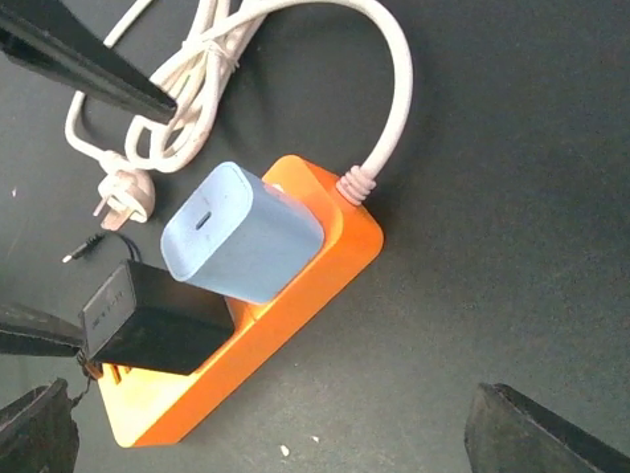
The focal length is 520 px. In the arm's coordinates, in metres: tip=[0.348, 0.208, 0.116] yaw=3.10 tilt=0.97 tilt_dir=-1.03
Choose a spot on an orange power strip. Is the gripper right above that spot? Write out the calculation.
Orange power strip: pixel (154, 408)
Where the gripper would land: (470, 406)
Offset right in the image ≈ -0.132 m
Offset up in the image ≈ -0.002 m
Image right, in the arm's axes = (cos(yaw), sin(yaw)) = (cos(3.10), sin(3.10)) = (-0.999, 0.042)
Image up, in the arm's axes = (-sin(yaw), cos(yaw)) = (-0.042, -0.999)
Move = offset right × image right + offset up × image up = -0.132 × (-0.999, 0.042) + (-0.002) × (-0.042, -0.999) = (0.132, -0.004) m
Target = tip + move = (0.348, 0.208) + (0.132, -0.004) = (0.480, 0.204) m
Distance to move = √(0.132² + (-0.004)²) = 0.132 m
Lined up (within 0.02 m)? 0.132 ≥ 0.02, so no
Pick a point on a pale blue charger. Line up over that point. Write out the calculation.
Pale blue charger: pixel (240, 237)
Where the gripper would land: (470, 406)
Offset right in the image ≈ -0.045 m
Offset up in the image ≈ 0.051 m
Image right, in the arm's axes = (cos(yaw), sin(yaw)) = (cos(3.10), sin(3.10)) = (-0.999, 0.042)
Image up, in the arm's axes = (-sin(yaw), cos(yaw)) = (-0.042, -0.999)
Move = offset right × image right + offset up × image up = -0.045 × (-0.999, 0.042) + 0.051 × (-0.042, -0.999) = (0.043, -0.053) m
Target = tip + move = (0.348, 0.208) + (0.043, -0.053) = (0.391, 0.155) m
Distance to move = √(0.043² + (-0.053)²) = 0.068 m
Lined up to begin with (within 0.02 m)? 0.068 ≥ 0.02, so no
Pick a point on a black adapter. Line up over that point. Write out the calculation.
Black adapter: pixel (146, 319)
Where the gripper would land: (470, 406)
Offset right in the image ≈ -0.086 m
Offset up in the image ≈ 0.028 m
Image right, in the arm's axes = (cos(yaw), sin(yaw)) = (cos(3.10), sin(3.10)) = (-0.999, 0.042)
Image up, in the arm's axes = (-sin(yaw), cos(yaw)) = (-0.042, -0.999)
Move = offset right × image right + offset up × image up = -0.086 × (-0.999, 0.042) + 0.028 × (-0.042, -0.999) = (0.085, -0.032) m
Target = tip + move = (0.348, 0.208) + (0.085, -0.032) = (0.433, 0.176) m
Distance to move = √(0.085² + (-0.032)²) = 0.091 m
Lined up to begin with (within 0.02 m)? 0.091 ≥ 0.02, so no
